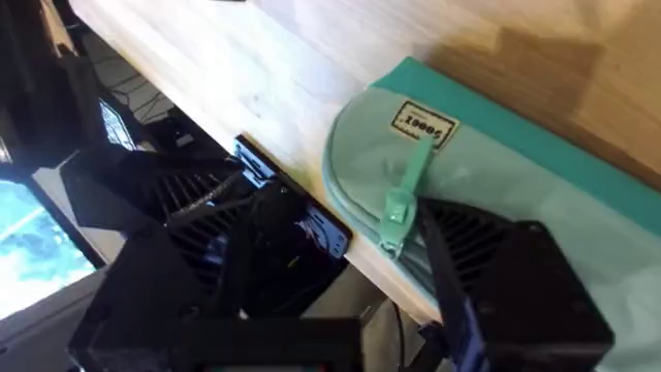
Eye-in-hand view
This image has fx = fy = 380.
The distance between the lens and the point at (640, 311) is 18.2 cm.
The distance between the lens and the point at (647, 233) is 16.3 cm.
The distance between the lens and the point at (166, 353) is 10.2 cm.
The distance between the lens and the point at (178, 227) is 15.2 cm.
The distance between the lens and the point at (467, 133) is 20.1 cm.
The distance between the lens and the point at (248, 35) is 35.5 cm.
